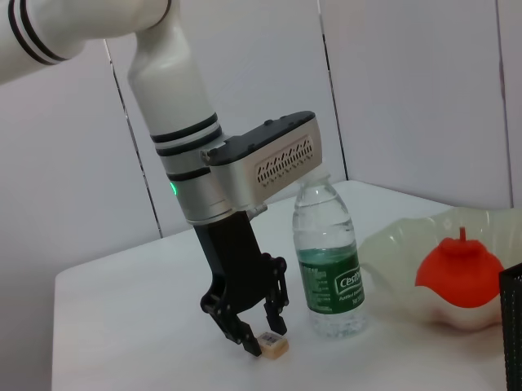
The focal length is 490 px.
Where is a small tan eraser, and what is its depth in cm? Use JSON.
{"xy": [274, 345], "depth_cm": 47.7}
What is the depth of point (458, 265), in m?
0.464
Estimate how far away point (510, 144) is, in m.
0.659
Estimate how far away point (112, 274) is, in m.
0.794
